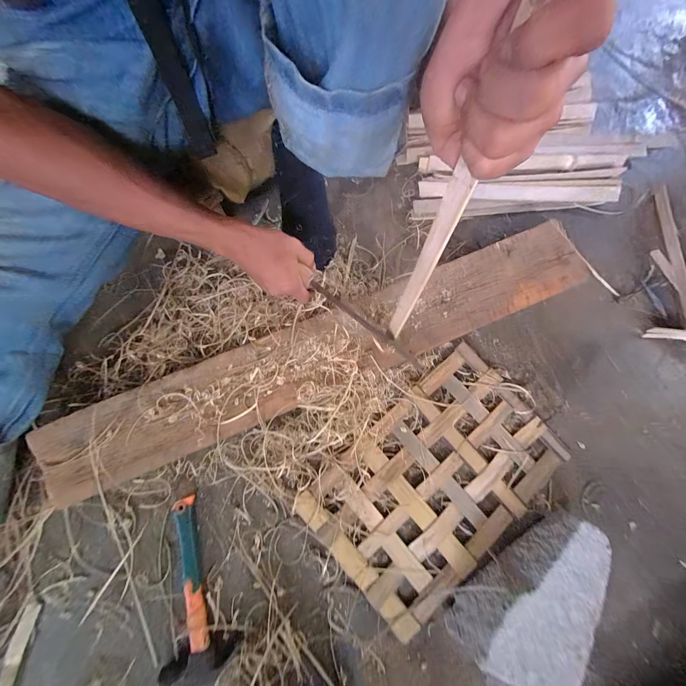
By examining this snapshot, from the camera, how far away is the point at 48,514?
0.407 m

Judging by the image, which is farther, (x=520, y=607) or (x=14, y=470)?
(x=14, y=470)

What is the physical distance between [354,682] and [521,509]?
1.025 feet

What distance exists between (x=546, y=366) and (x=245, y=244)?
18.97 inches

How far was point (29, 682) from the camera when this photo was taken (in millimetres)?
370

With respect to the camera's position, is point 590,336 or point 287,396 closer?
point 287,396

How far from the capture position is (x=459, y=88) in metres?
0.175

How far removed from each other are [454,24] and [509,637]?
0.554 metres

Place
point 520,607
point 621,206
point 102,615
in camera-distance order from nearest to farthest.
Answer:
point 520,607 → point 102,615 → point 621,206

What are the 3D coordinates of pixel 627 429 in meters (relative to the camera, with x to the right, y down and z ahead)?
(0.435, 0.131, 0.445)

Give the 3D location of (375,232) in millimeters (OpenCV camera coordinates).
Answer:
(57, -194, 515)

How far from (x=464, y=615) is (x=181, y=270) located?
0.641m

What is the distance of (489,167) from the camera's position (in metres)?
0.178

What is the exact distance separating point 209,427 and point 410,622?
1.211 ft

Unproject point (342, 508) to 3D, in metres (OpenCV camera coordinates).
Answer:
(-0.001, 0.230, 0.406)

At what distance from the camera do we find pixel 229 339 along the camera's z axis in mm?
438

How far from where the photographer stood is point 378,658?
38.0 cm

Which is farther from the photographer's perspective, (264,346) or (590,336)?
(590,336)

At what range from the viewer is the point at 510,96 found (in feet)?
0.474

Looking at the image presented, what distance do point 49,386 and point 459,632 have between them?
643 millimetres

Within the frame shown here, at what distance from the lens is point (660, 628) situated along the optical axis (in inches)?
15.17

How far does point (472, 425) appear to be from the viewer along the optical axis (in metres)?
0.442

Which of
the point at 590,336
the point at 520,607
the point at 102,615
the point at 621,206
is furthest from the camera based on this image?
the point at 621,206
